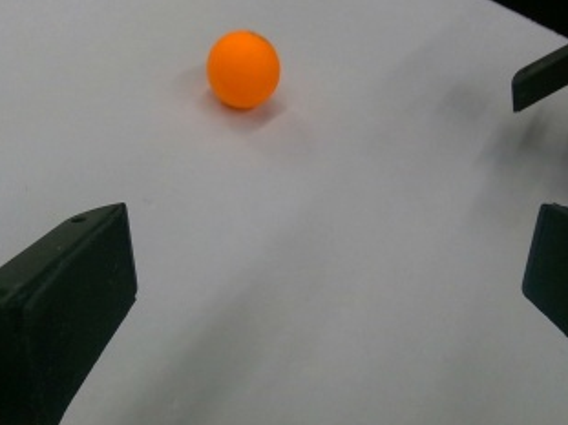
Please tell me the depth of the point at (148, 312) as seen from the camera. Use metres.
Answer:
about 0.153m
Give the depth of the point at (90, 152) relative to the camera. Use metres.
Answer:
about 0.190m
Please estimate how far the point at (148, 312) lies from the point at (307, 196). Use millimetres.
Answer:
about 94mm
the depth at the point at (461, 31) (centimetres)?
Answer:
about 34.1cm
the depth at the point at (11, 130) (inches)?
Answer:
about 7.4in
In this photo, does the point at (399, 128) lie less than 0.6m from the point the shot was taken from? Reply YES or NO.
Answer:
YES
